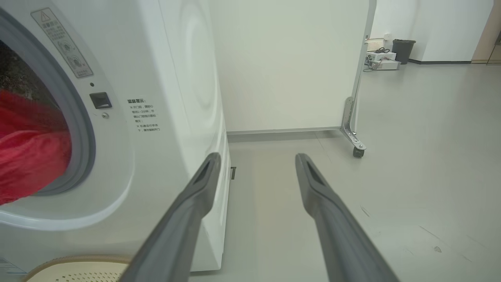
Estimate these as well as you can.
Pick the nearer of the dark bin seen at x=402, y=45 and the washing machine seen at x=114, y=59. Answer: Going with the washing machine.
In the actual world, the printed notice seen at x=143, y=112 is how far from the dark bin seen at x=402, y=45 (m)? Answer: About 4.368 m apart.
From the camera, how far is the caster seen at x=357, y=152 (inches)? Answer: It's 35.5 in away.
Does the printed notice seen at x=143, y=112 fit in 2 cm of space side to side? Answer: No.
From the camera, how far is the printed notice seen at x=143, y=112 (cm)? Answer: Maybe 24.4 cm.
